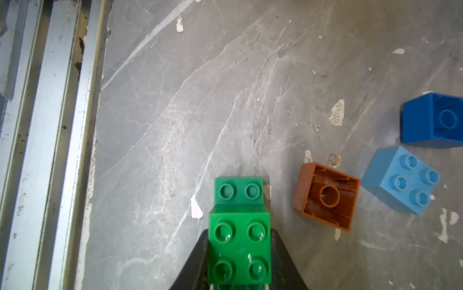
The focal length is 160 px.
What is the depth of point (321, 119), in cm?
12.0
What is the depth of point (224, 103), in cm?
11.9
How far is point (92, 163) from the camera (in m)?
0.112
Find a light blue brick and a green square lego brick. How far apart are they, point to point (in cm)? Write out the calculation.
Light blue brick: pixel (399, 178), depth ≈ 10.0 cm
Green square lego brick: pixel (240, 264), depth ≈ 7.6 cm
Gap in the image plane ≈ 10.3 cm
Depth gap = 10.0 − 7.6 = 2.4 cm
Straight-line distance = √(gap in the image plane² + depth gap²) = √(10.3² + 2.4²) = 10.6 cm
